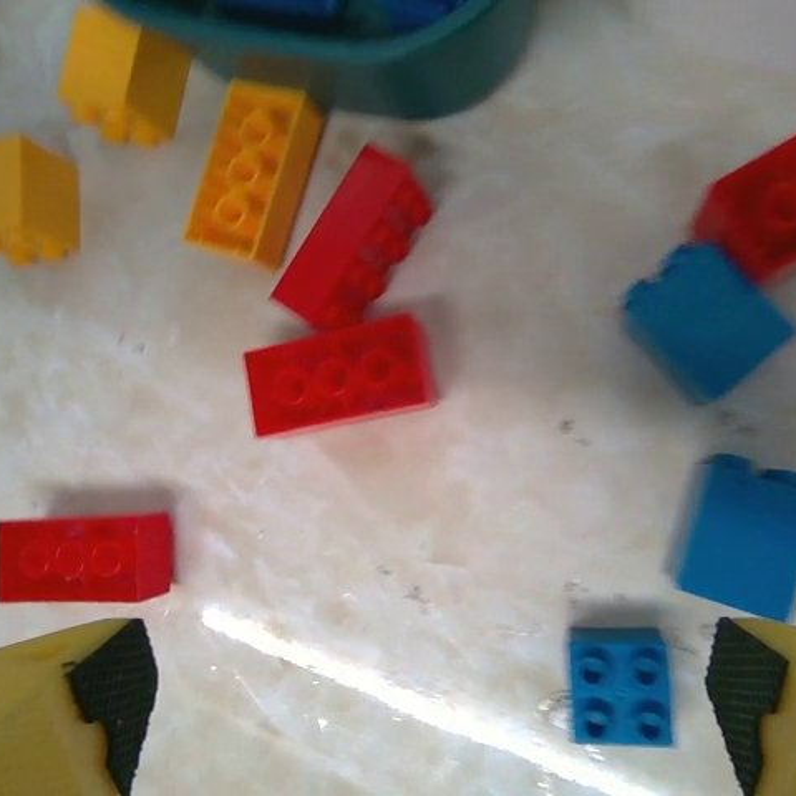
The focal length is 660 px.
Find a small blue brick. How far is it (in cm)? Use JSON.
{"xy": [616, 684], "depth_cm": 20.2}
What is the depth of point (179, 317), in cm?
26.8
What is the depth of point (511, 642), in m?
0.229
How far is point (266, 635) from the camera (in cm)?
24.9
